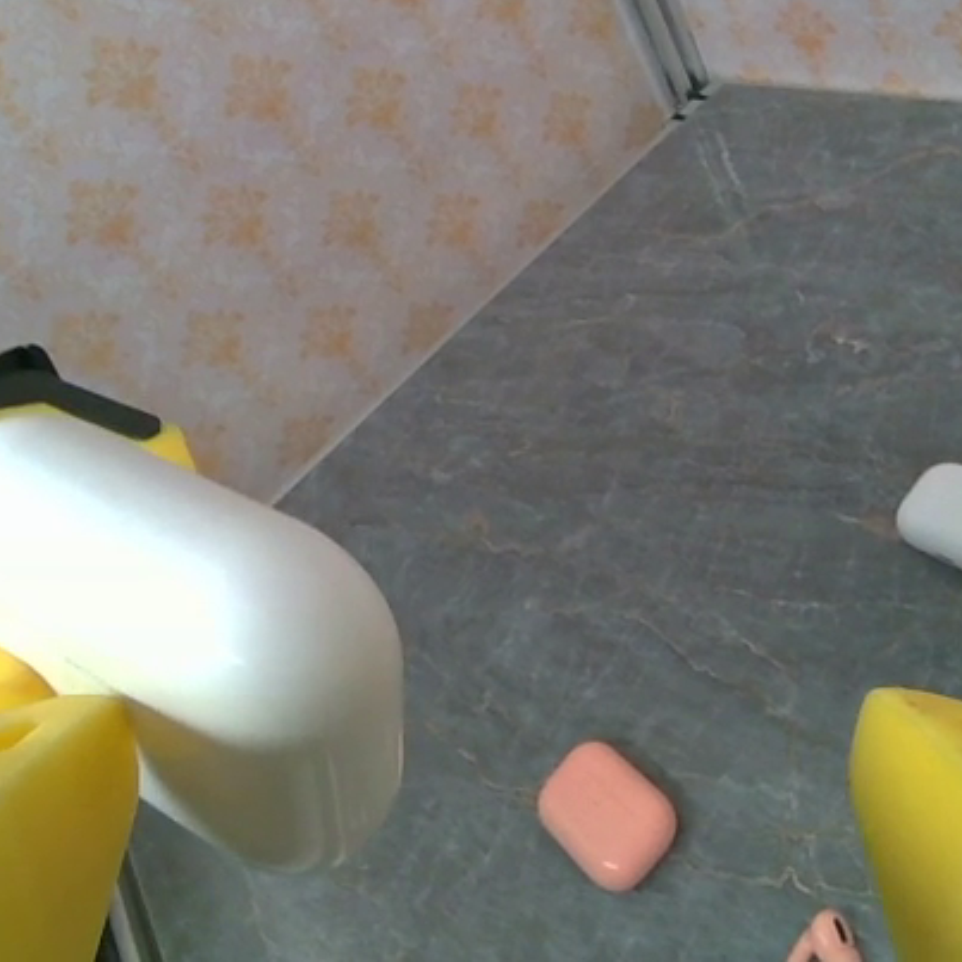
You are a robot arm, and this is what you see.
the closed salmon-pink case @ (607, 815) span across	6 centimeters.
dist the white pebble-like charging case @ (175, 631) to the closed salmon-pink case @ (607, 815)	35 centimeters.
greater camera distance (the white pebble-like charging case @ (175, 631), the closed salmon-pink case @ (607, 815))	The closed salmon-pink case.
